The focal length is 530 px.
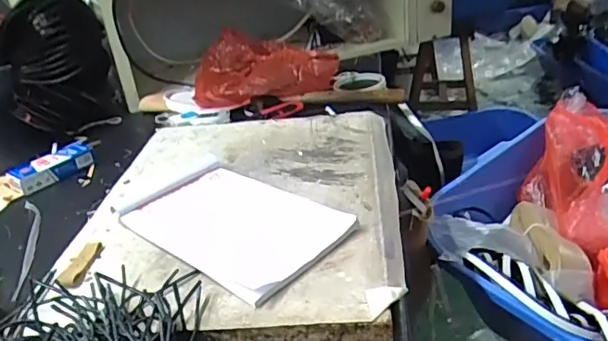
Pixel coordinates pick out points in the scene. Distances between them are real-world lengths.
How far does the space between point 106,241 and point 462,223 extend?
40.1 cm

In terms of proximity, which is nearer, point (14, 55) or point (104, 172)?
point (104, 172)

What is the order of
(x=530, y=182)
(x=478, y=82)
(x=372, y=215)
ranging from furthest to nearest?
(x=478, y=82), (x=530, y=182), (x=372, y=215)

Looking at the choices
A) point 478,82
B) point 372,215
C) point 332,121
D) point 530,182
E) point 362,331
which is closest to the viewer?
point 362,331

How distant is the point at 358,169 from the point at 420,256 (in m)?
0.16

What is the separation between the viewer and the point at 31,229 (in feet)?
1.94

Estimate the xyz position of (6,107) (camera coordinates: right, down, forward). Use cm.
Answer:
(-44.4, -9.3, 79.0)

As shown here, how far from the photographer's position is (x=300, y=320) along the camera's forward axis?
382 mm

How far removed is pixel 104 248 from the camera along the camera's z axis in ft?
1.61

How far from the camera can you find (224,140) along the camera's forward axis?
69.1 centimetres

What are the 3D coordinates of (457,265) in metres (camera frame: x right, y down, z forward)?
(0.174, 0.108, 0.600)

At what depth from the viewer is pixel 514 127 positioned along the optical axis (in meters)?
2.10

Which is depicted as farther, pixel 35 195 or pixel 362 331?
pixel 35 195

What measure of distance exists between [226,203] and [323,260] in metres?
0.17

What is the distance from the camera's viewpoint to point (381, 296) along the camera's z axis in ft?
1.30

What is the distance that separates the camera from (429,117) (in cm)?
203.3

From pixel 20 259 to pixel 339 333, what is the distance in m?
0.36

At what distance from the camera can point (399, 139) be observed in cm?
76.8

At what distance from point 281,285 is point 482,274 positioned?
0.27 metres

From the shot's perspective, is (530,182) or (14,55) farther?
(14,55)

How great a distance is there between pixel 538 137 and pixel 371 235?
0.49 meters

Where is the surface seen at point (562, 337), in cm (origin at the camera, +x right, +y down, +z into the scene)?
(25.3, 16.4, 51.8)

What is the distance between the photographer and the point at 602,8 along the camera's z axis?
7.541 ft
